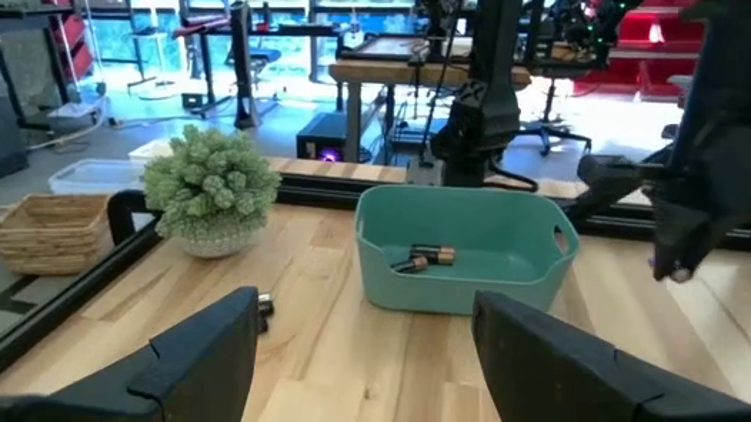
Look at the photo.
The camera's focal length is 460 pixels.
[INFO] sideways offset of the copper-topped battery at (440, 254) from fingertips (m; count right as positive): 0.11
[INFO] forward end effector travel left to the copper-topped battery at (440, 254) (m): 0.38
